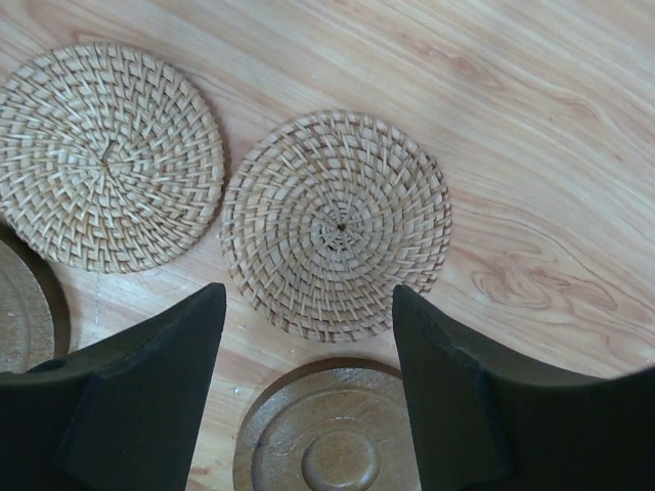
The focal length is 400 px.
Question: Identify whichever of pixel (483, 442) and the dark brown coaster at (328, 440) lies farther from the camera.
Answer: the dark brown coaster at (328, 440)

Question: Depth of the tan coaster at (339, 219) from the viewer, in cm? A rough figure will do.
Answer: 18 cm

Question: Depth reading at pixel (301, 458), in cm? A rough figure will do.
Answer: 20 cm

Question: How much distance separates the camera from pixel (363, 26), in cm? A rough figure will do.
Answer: 17 cm

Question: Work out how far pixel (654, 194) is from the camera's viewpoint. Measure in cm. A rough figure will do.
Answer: 20 cm

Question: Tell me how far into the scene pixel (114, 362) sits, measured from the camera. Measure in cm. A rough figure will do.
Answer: 8 cm

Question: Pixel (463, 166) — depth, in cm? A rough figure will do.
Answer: 19 cm

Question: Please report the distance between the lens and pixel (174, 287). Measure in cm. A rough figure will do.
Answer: 19 cm

